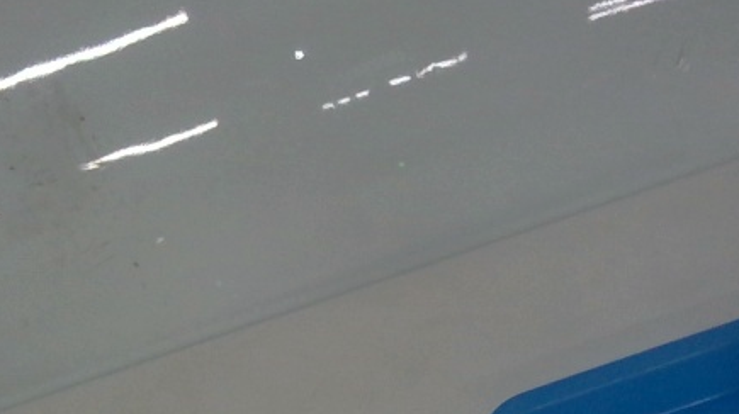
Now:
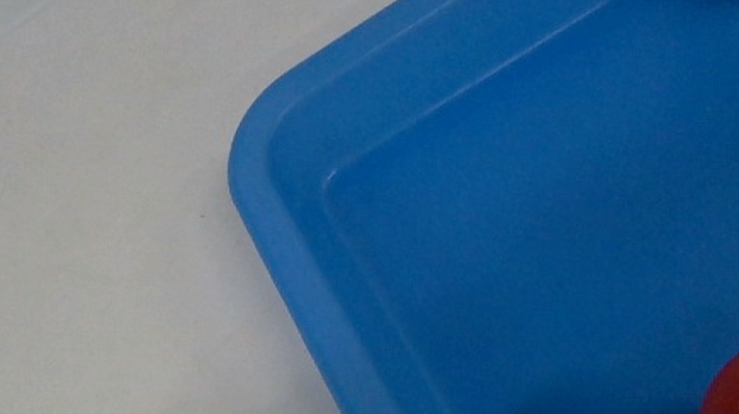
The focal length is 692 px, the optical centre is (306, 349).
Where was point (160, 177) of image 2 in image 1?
out of view
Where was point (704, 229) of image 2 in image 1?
out of view
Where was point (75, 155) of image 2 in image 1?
[351, 403]
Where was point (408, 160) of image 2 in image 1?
out of view
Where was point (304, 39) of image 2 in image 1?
[519, 368]
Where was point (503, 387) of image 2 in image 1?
out of view
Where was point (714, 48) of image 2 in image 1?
out of view
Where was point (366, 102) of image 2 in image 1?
out of view
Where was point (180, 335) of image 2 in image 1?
out of view
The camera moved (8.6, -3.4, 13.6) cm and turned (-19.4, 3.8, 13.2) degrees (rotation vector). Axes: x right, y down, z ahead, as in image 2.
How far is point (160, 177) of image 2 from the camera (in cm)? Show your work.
Match in image 1: out of view, so can't triangulate
Depth by eye ~ 26.6 cm
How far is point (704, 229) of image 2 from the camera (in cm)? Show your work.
Match in image 1: out of view, so can't triangulate
Depth by eye ~ 19.5 cm
